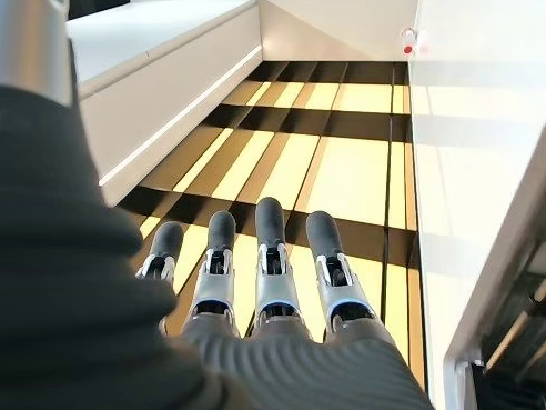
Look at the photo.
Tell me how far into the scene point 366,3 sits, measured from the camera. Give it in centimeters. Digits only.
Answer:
147.3
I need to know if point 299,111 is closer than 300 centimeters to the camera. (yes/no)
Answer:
Yes
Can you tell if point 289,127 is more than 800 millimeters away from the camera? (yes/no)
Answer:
Yes
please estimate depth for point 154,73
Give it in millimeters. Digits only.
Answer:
975
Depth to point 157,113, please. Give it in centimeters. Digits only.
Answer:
101.9
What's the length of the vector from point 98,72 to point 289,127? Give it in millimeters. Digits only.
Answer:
686
